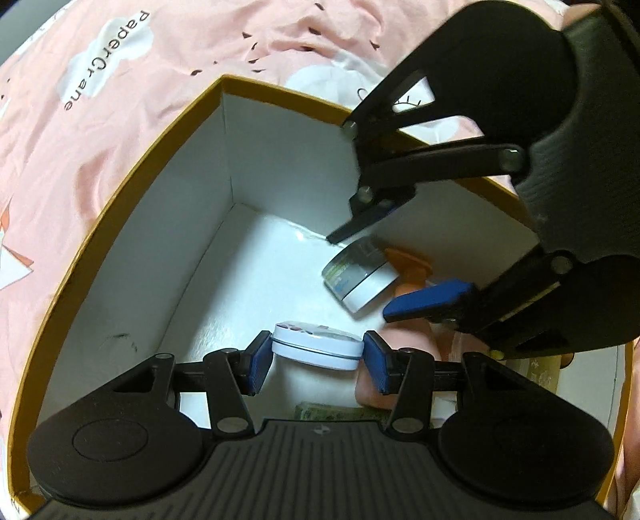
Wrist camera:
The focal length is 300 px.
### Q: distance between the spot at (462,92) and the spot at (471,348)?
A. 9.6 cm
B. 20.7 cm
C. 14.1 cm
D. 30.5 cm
C

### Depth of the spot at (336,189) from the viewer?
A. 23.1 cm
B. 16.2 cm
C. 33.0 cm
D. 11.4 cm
B

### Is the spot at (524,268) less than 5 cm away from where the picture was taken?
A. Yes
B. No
B

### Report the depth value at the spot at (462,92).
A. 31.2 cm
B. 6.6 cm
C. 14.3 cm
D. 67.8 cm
B

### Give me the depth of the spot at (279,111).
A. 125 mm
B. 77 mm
A

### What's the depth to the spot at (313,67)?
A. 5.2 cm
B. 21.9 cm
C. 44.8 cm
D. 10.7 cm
B

